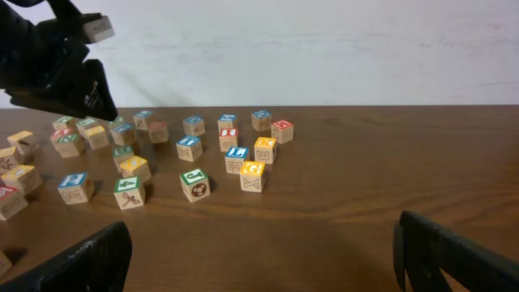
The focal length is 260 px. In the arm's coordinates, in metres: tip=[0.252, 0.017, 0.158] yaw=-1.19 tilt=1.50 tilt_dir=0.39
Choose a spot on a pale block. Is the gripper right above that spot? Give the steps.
Pale block: pixel (193, 178)
Going straight down, the gripper lands: below the picture
Offset right in the picture ≈ -0.091 m
Offset up in the picture ≈ 0.213 m
Picture right, in the arm's axes = (cos(yaw), sin(yaw)) = (cos(-1.19), sin(-1.19)) = (0.372, -0.928)
Picture up, in the arm's axes = (-sin(yaw), cos(yaw)) = (0.928, 0.372)
Move = offset right * picture right + offset up * picture up = -0.091 * (0.372, -0.928) + 0.213 * (0.928, 0.372) = (0.164, 0.164) m
Target = tip + move = (0.252, 0.017) + (0.164, 0.164) = (0.416, 0.181) m
Length of the move = sqrt(0.164^2 + 0.164^2) = 0.232 m
Lined up (within 0.02 m)? 0.232 >= 0.02, so no
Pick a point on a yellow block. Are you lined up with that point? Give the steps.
Yellow block: pixel (253, 167)
Going straight down, the gripper lands: below the picture
Offset right in the picture ≈ -0.013 m
Offset up in the picture ≈ 0.232 m
Picture right, in the arm's axes = (cos(yaw), sin(yaw)) = (cos(-1.19), sin(-1.19)) = (0.372, -0.928)
Picture up, in the arm's axes = (-sin(yaw), cos(yaw)) = (0.928, 0.372)
Move = offset right * picture right + offset up * picture up = -0.013 * (0.372, -0.928) + 0.232 * (0.928, 0.372) = (0.210, 0.098) m
Target = tip + move = (0.252, 0.017) + (0.210, 0.098) = (0.462, 0.115) m
Length of the move = sqrt(0.210^2 + 0.098^2) = 0.232 m
Lined up (within 0.02 m)? 0.232 >= 0.02, so no
